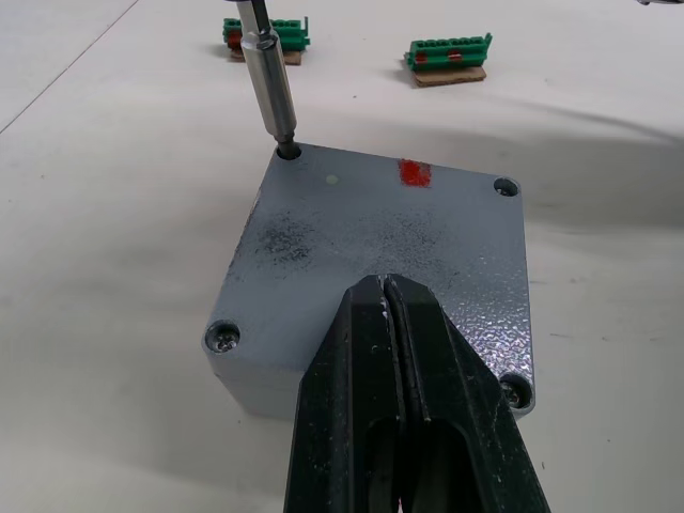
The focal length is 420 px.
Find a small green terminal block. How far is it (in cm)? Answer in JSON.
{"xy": [466, 52], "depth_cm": 23.0}
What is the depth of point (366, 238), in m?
0.11
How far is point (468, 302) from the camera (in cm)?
10.1
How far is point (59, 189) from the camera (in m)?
0.18
